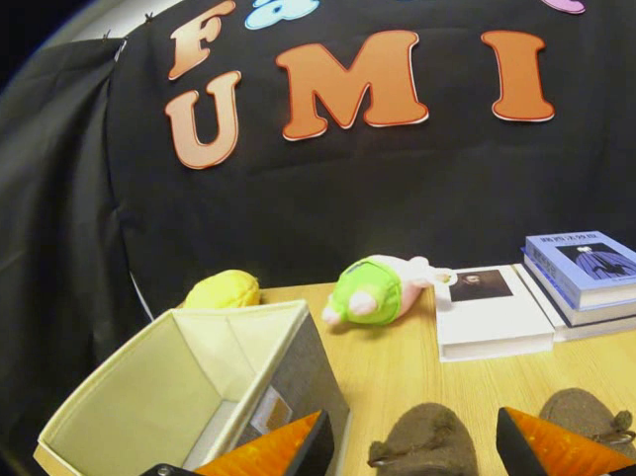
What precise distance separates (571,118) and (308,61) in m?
0.674

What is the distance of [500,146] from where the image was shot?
0.649 m

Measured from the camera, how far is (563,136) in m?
0.588

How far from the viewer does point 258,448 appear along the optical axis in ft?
0.333

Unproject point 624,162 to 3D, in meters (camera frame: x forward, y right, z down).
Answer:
(0.524, 0.731, -0.267)

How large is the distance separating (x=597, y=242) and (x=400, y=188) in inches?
18.21

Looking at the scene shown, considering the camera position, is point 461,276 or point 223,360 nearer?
point 223,360

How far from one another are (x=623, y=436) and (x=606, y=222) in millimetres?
747

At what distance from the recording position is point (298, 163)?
0.800 m

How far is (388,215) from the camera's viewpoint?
77.2 cm

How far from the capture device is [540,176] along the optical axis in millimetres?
634

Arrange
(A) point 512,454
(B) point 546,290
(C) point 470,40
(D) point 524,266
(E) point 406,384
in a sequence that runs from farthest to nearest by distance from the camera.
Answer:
(C) point 470,40 → (D) point 524,266 → (B) point 546,290 → (E) point 406,384 → (A) point 512,454

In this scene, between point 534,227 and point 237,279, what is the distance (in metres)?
0.701

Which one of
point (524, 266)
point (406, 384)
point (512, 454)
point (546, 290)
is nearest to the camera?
point (512, 454)

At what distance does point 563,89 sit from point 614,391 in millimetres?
776

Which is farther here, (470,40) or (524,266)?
(470,40)

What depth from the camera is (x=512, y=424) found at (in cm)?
9.6

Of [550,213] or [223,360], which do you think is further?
[550,213]

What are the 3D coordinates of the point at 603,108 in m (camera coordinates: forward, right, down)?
(0.520, 0.664, -0.431)

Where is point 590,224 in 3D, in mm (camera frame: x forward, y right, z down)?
(615, 677, -68)

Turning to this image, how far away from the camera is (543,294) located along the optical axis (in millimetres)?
401

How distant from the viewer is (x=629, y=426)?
0.109 m

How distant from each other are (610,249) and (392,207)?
1.642ft
